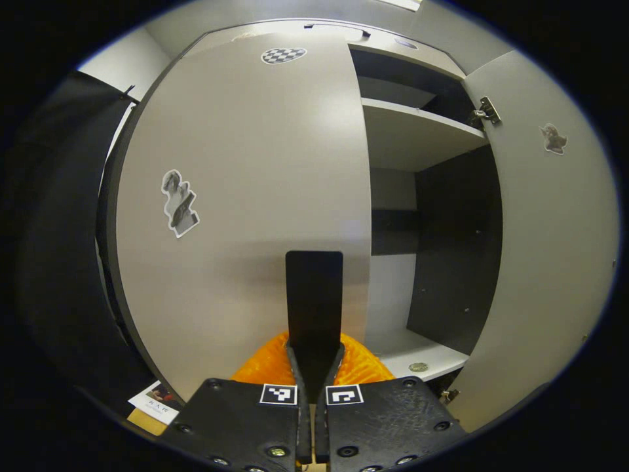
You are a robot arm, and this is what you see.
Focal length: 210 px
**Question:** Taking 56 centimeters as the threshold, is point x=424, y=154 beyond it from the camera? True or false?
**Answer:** false

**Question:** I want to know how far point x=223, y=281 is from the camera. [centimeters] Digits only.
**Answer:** 16.9

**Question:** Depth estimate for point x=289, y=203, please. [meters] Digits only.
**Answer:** 0.174

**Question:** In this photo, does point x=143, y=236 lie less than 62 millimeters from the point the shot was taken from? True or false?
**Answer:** false

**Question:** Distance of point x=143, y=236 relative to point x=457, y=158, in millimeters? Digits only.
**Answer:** 475

